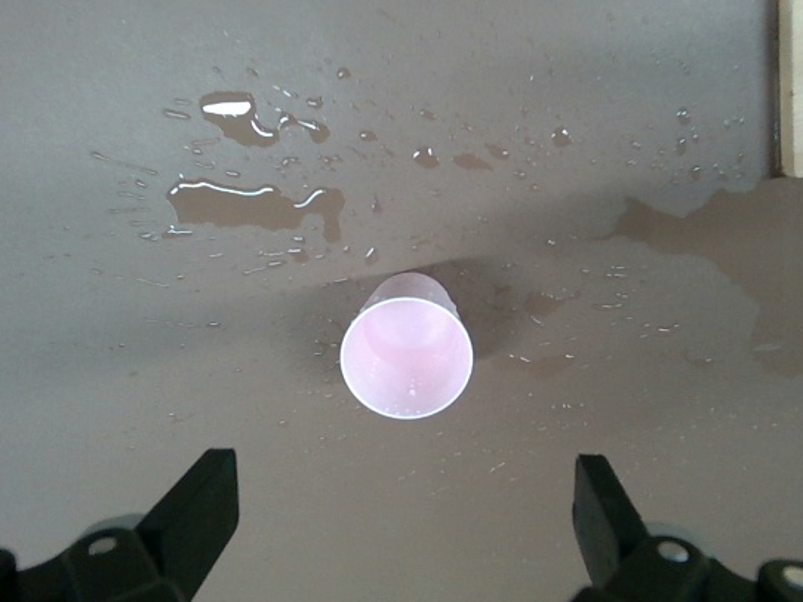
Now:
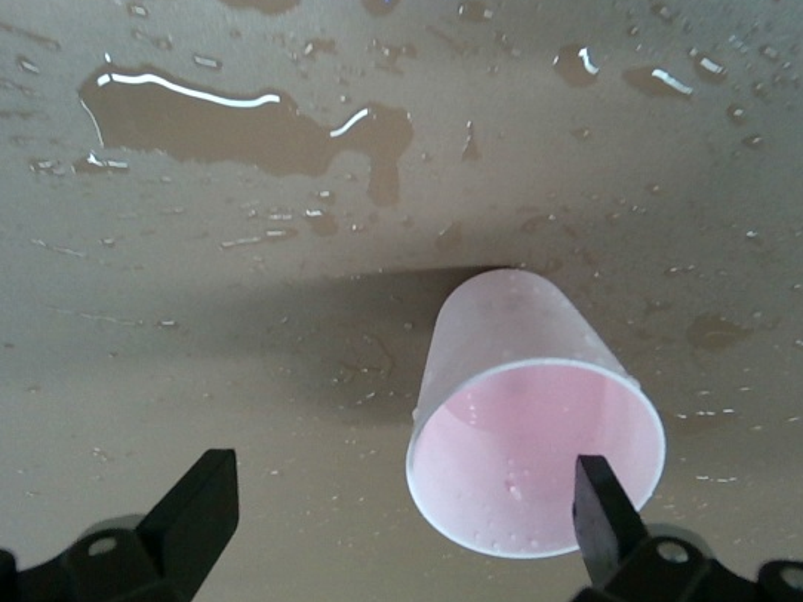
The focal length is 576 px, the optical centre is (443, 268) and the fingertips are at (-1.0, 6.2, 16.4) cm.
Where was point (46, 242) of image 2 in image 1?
[146, 280]
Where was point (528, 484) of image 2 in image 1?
[419, 388]
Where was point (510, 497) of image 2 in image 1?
[408, 394]
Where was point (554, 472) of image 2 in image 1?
[433, 380]
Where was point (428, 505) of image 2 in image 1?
[356, 389]
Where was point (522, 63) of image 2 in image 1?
[398, 158]
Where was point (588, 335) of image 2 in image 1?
[435, 295]
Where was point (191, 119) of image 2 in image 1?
[225, 204]
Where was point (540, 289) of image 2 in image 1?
[419, 278]
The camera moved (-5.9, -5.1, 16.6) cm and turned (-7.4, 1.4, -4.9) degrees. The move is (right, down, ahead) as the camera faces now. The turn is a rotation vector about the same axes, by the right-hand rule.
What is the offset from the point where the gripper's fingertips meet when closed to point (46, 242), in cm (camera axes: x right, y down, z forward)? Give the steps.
Match in image 1: (146, 280)
Lens distortion: small
Corrected for the turn = (146, 280) rotated by (7.4, -1.4, 4.9) degrees = (129, 178)
Parallax in x = 129 - 46 = 83 px
Pixels from centre = 129 - 443 = -314 px
Depth = (focal length * move right - pixels from centre * move ahead) / parallax = (576 * (-5.9) - (-314) * 16.6) / 83 = (-3398.4 - (-5212.4)) / 83 = 1814 / 83 = 21.9 cm
Right of the camera ≈ -15.3 cm
Down from the camera ≈ -1.0 cm
Offset = (right, down, depth) - fingertips = (-15.3, -1.0, 21.9) - (-1.0, 6.2, 16.4) = (-14.3, -7.2, 5.5) cm
Between the fingers? no
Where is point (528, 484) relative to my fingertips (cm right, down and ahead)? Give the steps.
Match in image 1: (419, 388)
Lens distortion: small
Corrected for the turn = (419, 388) rotated by (7.4, -1.4, 4.9) degrees = (399, 309)
Parallax in y = 309 - 484 = -175 px
Pixels from centre = 309 - 268 = 41 px
Depth = (focal length * move down - pixels from centre * move ahead) / parallax = (576 * (-5.1) - 41 * 16.6) / (-175) = (-2937.6 - 680.6) / (-175) = -3618.2 / (-175) = 20.7 cm
Right of the camera = (x - centre x) * depth / focal length = (528 - 443) * 20.7 / 576 = 3.1 cm
Down from the camera = (y - centre y) * depth / focal length = (484 - 268) * 20.7 / 576 = 7.8 cm
Offset = (right, down, depth) - fingertips = (3.1, 7.8, 20.7) - (-1.0, 6.2, 16.4) = (4.1, 1.6, 4.3) cm
Between the fingers? no
